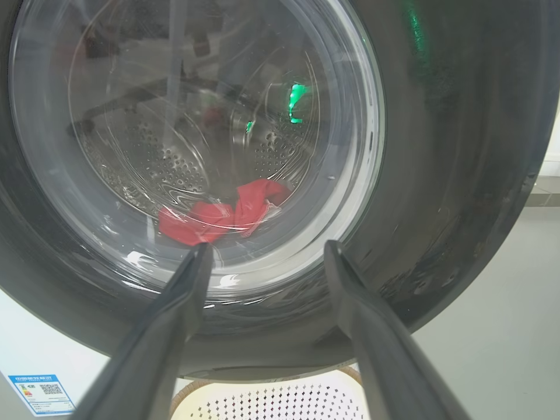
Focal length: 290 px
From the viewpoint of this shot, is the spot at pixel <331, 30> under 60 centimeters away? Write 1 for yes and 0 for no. 1
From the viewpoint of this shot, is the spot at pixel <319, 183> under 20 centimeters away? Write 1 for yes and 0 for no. 0
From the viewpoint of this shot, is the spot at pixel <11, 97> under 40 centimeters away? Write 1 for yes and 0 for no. 1
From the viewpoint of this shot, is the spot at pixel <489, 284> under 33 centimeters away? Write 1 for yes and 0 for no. 0
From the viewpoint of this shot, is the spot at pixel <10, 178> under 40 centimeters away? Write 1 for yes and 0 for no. 1
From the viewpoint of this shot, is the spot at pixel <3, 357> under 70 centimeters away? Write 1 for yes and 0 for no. 1
